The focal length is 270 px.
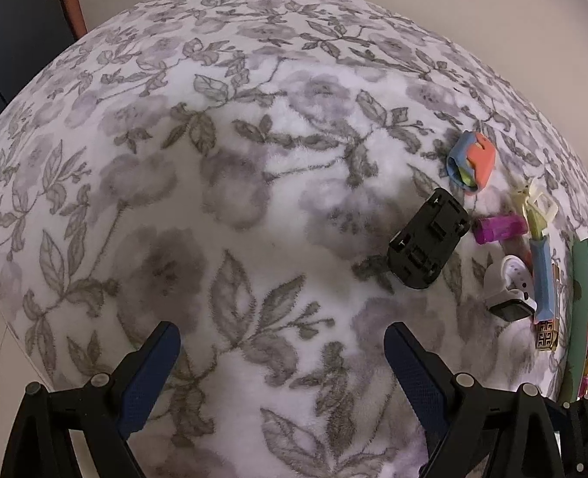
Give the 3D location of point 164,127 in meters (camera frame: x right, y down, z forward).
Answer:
(-0.104, -0.092, 0.185)

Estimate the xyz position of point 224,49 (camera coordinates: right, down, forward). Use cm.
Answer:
(-7.4, -21.2, 23.3)

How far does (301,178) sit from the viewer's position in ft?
0.581

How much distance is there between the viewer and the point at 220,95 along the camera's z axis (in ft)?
0.662

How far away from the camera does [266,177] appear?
17.5cm

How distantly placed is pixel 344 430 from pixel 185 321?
0.371ft

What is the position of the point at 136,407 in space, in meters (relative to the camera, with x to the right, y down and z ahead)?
(-0.049, 0.053, 0.060)

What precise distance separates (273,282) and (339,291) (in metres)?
0.039

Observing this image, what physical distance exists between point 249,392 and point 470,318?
15.8 centimetres

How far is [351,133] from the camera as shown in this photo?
198mm

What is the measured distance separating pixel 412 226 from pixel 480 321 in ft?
0.314

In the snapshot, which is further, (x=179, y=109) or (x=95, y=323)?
(x=179, y=109)

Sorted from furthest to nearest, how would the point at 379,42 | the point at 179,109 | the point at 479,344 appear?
the point at 379,42, the point at 179,109, the point at 479,344

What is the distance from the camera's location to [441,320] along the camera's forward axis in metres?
0.153

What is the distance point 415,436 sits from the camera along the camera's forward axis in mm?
123

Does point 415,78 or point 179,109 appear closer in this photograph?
point 179,109

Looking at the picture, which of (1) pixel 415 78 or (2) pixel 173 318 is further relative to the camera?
(1) pixel 415 78

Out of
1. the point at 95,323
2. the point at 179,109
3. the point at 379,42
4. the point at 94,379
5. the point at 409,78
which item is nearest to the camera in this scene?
the point at 94,379

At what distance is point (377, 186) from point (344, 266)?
6.7cm

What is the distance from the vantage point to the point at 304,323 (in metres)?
0.145

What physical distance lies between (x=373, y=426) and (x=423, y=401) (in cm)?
7.8

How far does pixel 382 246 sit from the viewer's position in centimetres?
16.6

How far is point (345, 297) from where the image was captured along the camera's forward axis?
15.2 cm
